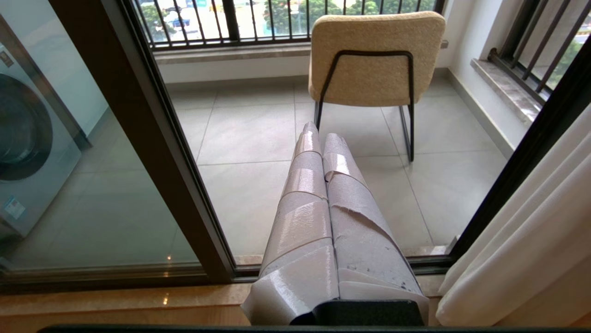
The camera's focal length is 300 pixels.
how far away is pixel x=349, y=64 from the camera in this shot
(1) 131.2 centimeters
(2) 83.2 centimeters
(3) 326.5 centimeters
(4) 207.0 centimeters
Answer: 1
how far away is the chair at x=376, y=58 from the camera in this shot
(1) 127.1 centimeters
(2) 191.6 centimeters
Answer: 1
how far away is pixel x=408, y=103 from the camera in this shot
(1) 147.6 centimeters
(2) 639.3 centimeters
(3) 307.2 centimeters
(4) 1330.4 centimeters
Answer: 1
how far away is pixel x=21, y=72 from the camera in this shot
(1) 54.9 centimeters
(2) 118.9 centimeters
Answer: 1
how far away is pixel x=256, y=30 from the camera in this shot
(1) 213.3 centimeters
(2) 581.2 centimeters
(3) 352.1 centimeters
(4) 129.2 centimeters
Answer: 1
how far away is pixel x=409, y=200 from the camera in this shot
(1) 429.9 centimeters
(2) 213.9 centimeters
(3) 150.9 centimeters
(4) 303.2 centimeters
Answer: 3
